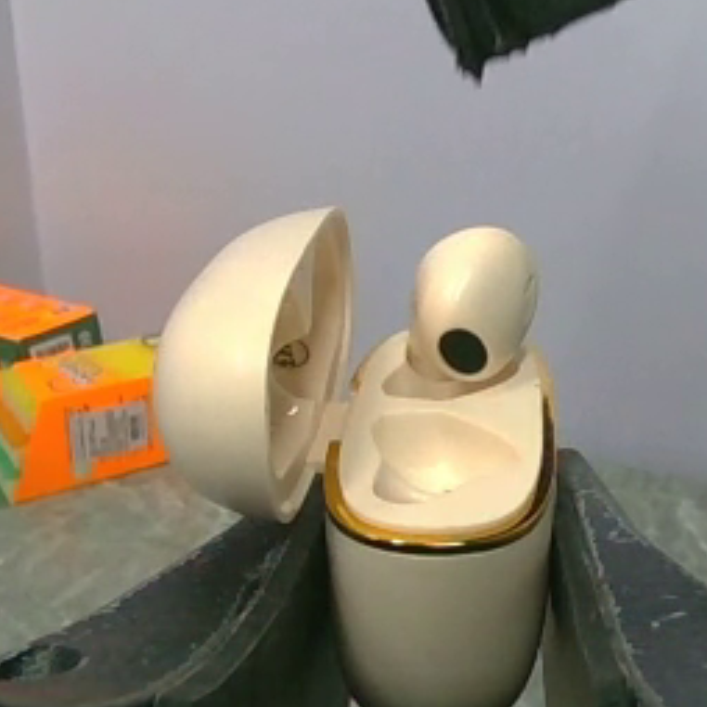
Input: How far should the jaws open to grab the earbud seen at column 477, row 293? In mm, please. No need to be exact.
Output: around 14 mm
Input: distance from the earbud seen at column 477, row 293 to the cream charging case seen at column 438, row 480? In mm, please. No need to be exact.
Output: around 22 mm
